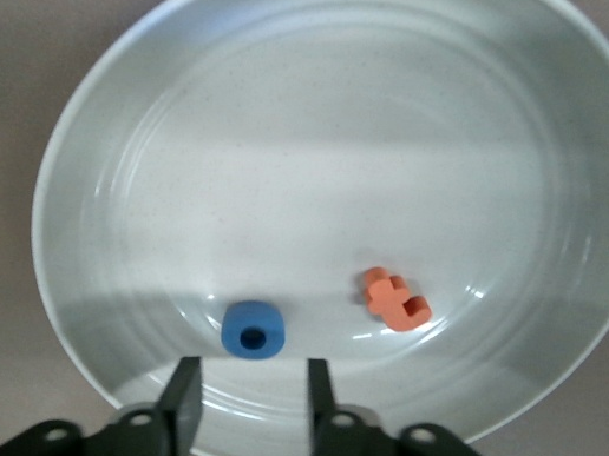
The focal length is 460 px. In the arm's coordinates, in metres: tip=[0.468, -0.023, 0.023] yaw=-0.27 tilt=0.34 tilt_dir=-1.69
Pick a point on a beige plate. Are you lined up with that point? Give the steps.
Beige plate: at (378, 112)
Where the gripper would land: (255, 359)
Error right in the picture ~ 0.043 m
Error up in the picture ~ 0.092 m
Picture right, in the arm's axes = (cos(yaw), sin(yaw)) = (cos(-0.27), sin(-0.27)) = (0.964, -0.267)
Picture up, in the arm's axes = (-sin(yaw), cos(yaw)) = (0.267, 0.964)
Move = error right * picture right + error up * picture up = 0.043 * (0.964, -0.267) + 0.092 * (0.267, 0.964) = (0.066, 0.077) m
New position = tip + move = (0.468, -0.023) + (0.066, 0.077) = (0.534, 0.054) m
Distance to move = sqrt(0.066**2 + 0.077**2) = 0.101 m
Lined up (within 0.02 m)? 0.101 >= 0.02, so no
